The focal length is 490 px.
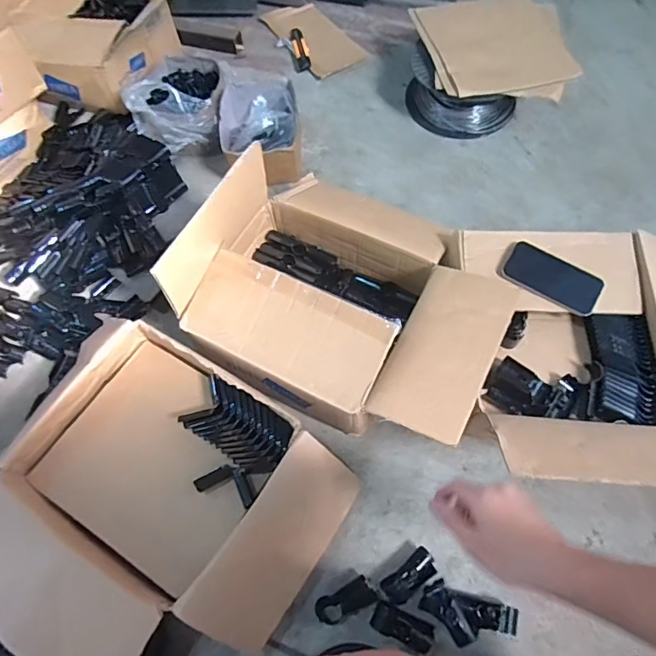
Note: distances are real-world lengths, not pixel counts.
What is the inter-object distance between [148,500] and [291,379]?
265mm

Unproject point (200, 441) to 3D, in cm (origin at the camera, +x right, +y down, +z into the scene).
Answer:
(-18.7, 16.7, 72.5)

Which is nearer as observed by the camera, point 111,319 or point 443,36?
point 111,319

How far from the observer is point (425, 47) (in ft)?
3.409

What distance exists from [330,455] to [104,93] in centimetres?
95.7

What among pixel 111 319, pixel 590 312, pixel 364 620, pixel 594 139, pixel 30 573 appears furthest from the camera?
pixel 594 139

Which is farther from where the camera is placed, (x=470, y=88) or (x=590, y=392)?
(x=470, y=88)

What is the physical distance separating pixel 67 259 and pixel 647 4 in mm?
1514

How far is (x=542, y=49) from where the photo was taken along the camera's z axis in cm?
99.7

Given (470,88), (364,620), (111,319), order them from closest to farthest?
(364,620) → (111,319) → (470,88)

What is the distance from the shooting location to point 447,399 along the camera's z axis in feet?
2.153

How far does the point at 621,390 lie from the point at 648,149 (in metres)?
0.620

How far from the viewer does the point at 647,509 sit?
0.732 metres

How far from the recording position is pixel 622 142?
3.476 ft

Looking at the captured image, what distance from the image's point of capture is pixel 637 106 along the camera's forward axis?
43.86 inches

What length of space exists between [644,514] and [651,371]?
213 mm

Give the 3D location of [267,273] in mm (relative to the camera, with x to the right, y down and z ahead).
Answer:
(-91, -82, 737)

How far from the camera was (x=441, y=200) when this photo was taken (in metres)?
1.011

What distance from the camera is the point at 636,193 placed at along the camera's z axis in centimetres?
98.9

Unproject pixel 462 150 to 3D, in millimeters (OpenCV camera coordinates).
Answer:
(288, -379, 1053)

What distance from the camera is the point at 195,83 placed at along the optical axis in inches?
44.30

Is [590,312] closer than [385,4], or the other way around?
[590,312]

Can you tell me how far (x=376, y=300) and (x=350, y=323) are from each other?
213 mm
